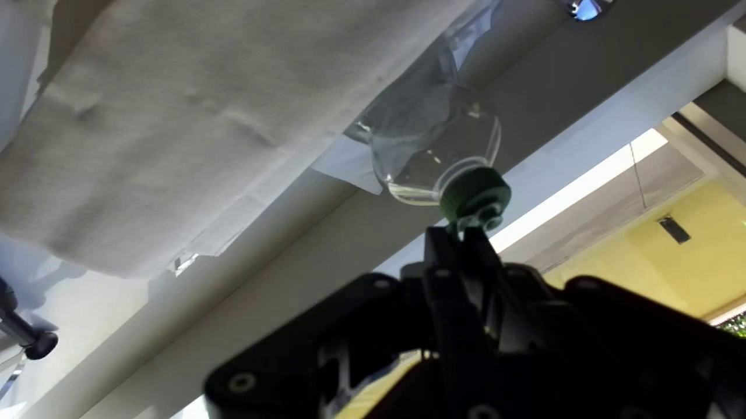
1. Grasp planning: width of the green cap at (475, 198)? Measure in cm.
Approximately 2.8 cm.
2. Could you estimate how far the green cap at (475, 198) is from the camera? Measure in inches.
Roughly 7.0 in.
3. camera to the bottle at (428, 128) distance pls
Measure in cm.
It's roughly 20.4 cm from the lens.
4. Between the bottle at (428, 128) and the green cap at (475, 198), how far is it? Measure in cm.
Somewhere around 4.6 cm.
